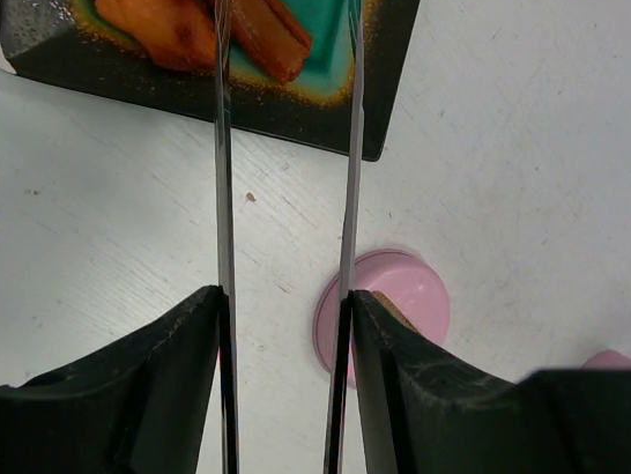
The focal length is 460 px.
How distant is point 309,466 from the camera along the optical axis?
14.04 inches

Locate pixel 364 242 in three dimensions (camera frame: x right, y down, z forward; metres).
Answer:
(0.035, 0.004, 0.329)

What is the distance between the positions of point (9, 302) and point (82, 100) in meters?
0.117

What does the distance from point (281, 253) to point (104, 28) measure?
16.2 centimetres

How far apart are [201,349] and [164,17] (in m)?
0.169

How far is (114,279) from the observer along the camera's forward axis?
0.262 m

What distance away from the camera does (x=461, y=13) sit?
0.320m

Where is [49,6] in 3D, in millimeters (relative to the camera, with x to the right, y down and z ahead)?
(-120, -104, 201)

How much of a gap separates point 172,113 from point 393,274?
177mm

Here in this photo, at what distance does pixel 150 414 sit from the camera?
0.082m

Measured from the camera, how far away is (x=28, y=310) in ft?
0.804

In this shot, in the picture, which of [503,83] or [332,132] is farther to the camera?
[503,83]

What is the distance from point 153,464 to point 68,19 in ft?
0.682

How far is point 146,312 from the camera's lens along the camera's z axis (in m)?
0.274

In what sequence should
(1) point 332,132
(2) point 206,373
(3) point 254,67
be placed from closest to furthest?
(2) point 206,373 < (3) point 254,67 < (1) point 332,132

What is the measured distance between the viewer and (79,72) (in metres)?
0.211

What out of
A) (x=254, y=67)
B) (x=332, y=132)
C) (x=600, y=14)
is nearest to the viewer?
(x=254, y=67)

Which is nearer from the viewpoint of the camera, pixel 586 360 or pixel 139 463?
pixel 139 463

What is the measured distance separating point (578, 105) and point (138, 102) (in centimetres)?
35.5

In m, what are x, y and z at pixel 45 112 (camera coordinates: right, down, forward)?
(-0.139, -0.064, 0.228)

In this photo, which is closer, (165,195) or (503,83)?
(165,195)

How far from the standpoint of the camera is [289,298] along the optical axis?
1.030ft

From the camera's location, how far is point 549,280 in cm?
42.7
